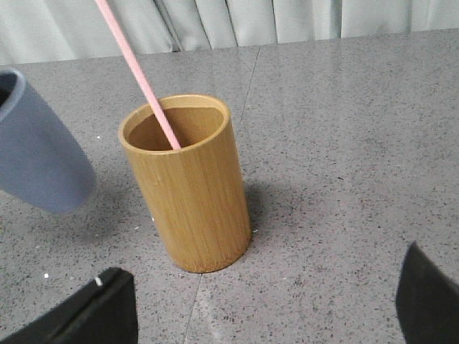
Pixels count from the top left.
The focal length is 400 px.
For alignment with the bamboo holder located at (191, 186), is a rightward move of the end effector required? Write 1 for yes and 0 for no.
0
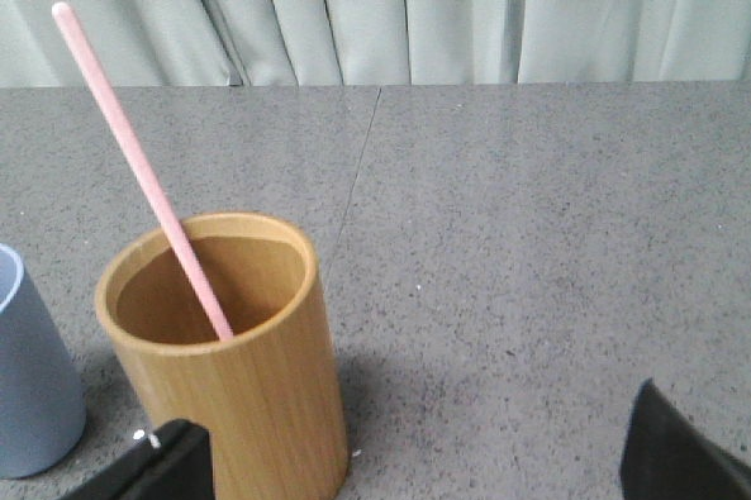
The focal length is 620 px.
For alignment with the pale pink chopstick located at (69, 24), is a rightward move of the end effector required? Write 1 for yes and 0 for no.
0
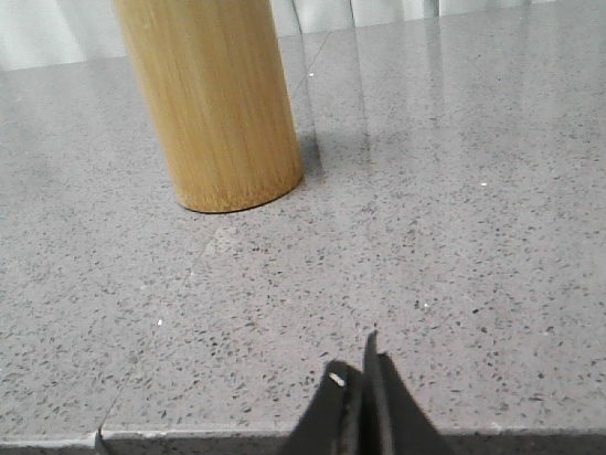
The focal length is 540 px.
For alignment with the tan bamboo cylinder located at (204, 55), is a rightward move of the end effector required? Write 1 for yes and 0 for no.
0
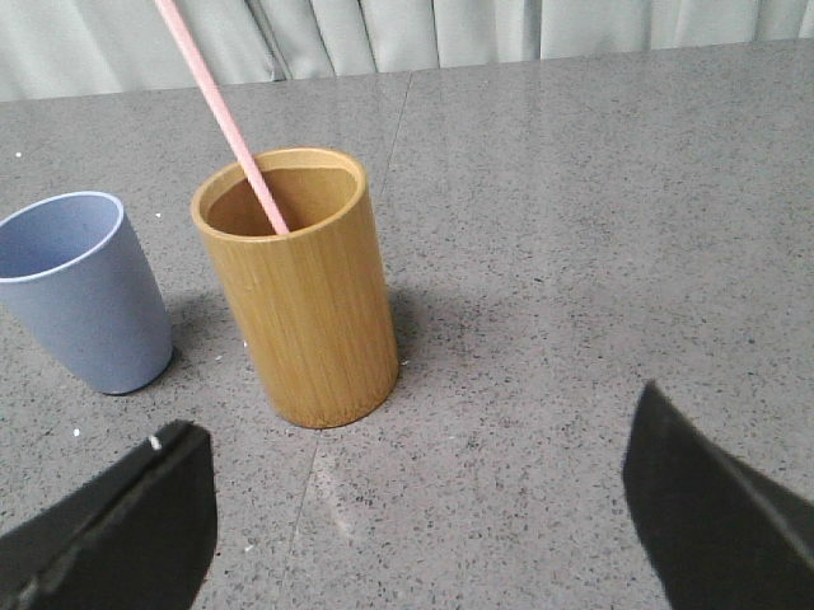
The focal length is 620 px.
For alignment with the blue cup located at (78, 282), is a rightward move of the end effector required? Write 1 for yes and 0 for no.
0
